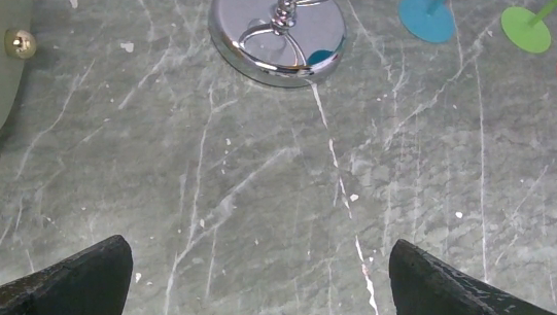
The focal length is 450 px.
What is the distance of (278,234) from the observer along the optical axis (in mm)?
386

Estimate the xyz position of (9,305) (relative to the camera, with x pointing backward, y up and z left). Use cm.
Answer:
(-8.4, -2.9, 5.3)

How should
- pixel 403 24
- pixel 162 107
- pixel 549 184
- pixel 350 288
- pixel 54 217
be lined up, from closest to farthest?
1. pixel 54 217
2. pixel 350 288
3. pixel 162 107
4. pixel 549 184
5. pixel 403 24

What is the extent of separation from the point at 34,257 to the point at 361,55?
378mm

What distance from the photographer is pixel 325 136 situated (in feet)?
1.452

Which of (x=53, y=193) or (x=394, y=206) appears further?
(x=394, y=206)

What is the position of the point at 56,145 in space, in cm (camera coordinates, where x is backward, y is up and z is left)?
(-37.3, 1.0, 18.7)

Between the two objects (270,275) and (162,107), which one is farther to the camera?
(162,107)

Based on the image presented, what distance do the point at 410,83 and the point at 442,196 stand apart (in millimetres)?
134

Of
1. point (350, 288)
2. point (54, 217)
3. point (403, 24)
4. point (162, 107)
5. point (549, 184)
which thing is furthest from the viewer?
point (403, 24)

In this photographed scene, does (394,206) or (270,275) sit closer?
(270,275)

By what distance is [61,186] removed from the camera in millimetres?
359

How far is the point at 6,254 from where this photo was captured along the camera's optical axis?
32.6 cm

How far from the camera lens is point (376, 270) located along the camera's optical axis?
392 mm

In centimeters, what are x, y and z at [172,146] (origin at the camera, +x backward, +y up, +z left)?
(-39.8, 0.9, 9.4)

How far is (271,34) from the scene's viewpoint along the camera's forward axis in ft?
1.499

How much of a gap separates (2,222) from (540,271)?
1.599 ft

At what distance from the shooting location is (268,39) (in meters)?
0.454

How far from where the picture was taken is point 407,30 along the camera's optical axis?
1.765 feet

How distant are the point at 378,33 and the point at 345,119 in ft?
0.433

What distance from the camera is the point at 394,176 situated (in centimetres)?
44.2

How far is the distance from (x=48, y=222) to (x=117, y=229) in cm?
5.2

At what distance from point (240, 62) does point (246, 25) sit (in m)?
0.040
